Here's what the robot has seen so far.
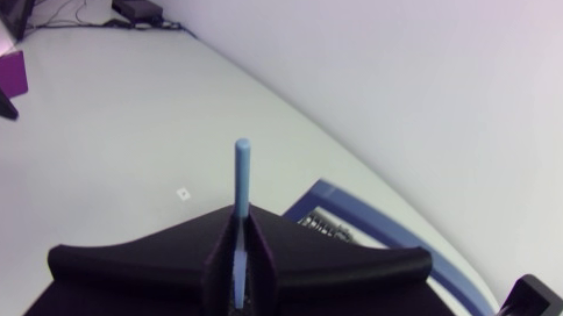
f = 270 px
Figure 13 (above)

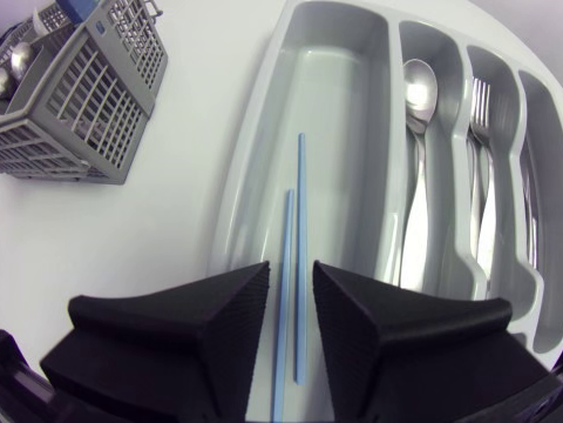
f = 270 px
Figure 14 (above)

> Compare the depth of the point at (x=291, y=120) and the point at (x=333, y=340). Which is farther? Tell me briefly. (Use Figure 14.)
The point at (x=291, y=120), by depth.
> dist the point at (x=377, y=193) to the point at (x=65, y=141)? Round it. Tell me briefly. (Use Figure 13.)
roughly 59 centimetres
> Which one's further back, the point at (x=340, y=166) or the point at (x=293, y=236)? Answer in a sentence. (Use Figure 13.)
That would be the point at (x=340, y=166).
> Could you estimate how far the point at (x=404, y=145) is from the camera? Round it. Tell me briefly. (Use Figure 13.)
Depth: 53 centimetres.
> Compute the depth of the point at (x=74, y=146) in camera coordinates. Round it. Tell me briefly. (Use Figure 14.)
Somewhere near 12 centimetres.
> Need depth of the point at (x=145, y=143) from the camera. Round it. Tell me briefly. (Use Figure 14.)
Depth: 20 centimetres.
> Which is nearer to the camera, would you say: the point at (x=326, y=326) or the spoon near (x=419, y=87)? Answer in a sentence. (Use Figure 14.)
The closer one is the point at (x=326, y=326).
